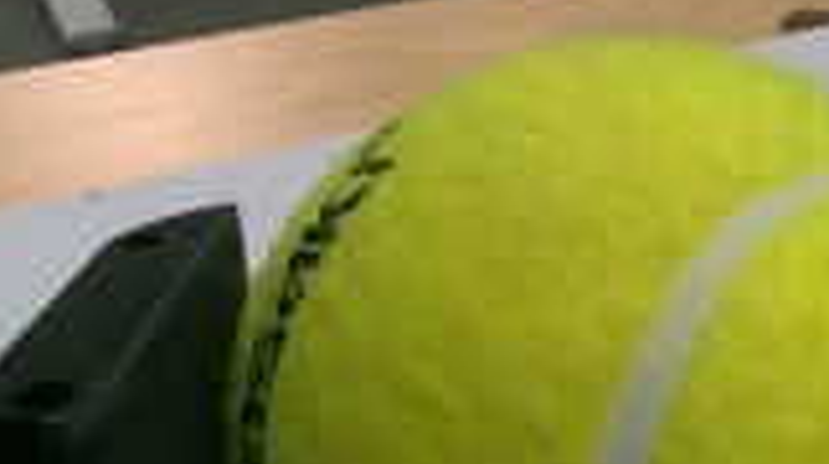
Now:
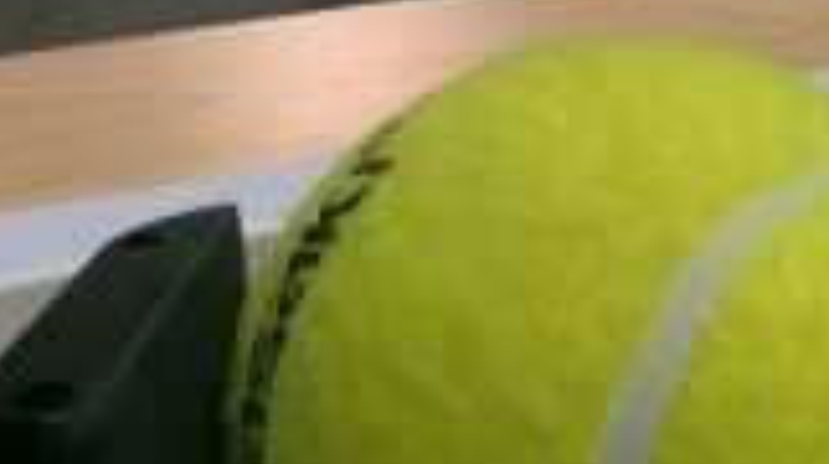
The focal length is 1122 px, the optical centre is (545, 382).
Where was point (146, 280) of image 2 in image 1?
on the gripper
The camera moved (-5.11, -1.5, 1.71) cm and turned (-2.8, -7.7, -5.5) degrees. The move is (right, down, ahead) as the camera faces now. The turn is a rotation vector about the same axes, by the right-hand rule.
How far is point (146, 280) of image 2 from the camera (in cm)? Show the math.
In image 1: it moves with the camera, so can't triangulate
Depth ≈ 8.9 cm
